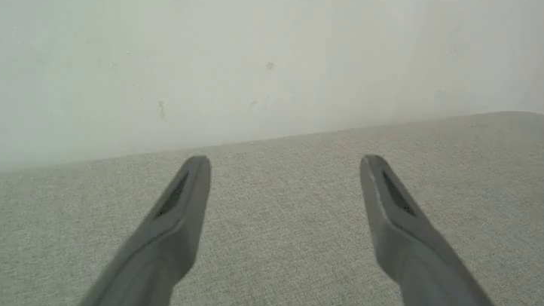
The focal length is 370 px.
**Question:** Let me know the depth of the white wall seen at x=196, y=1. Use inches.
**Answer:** 14.7 inches

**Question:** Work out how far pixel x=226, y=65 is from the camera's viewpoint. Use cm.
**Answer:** 42.3 centimetres

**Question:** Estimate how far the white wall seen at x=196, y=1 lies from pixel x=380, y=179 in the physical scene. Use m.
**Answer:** 0.338 metres

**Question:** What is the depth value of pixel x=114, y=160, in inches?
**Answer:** 13.0 inches

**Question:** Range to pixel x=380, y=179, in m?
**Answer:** 0.093 metres

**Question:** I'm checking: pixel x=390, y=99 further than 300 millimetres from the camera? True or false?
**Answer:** true

